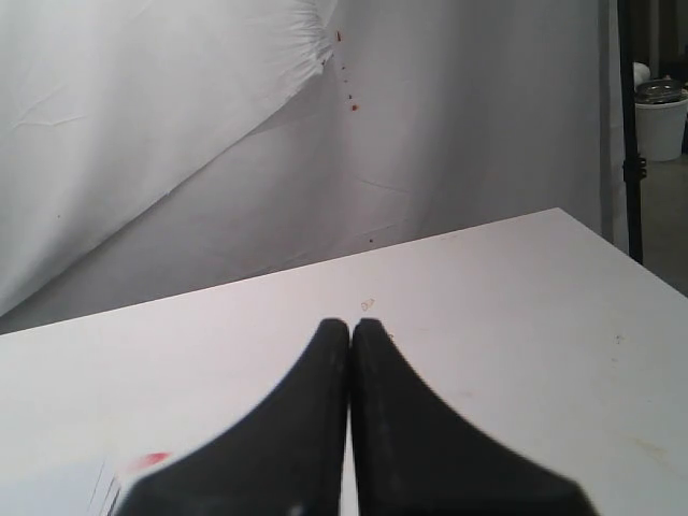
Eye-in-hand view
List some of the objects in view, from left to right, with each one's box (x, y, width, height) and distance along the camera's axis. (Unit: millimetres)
1. white fabric curtain: [0, 0, 625, 331]; 941 mm
2. white fabric curtain: [0, 0, 331, 314]; 836 mm
3. black metal pole: [617, 0, 29, 263]; 936 mm
4. white plastic bucket: [635, 98, 53, 63]; 2394 mm

